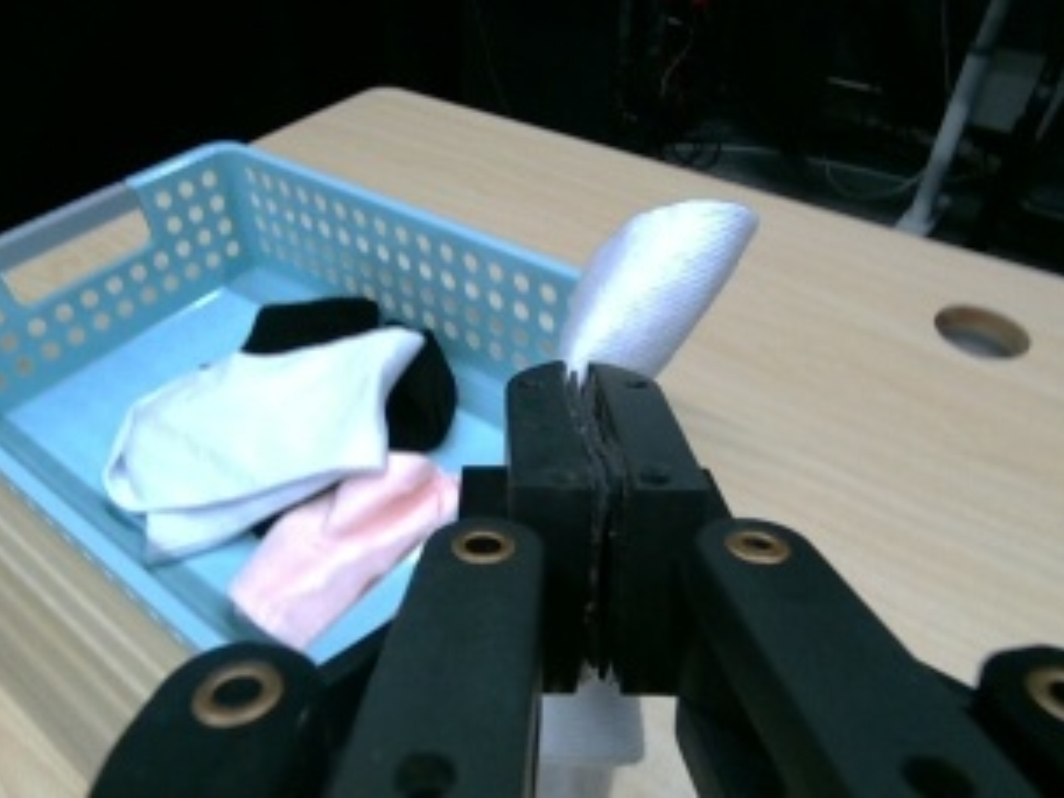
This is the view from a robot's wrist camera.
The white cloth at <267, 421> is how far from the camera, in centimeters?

approximately 33.5 cm

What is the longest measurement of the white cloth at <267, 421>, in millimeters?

approximately 143 mm

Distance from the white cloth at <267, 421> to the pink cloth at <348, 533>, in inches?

approximately 2.5 in

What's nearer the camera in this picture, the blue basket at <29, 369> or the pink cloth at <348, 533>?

the pink cloth

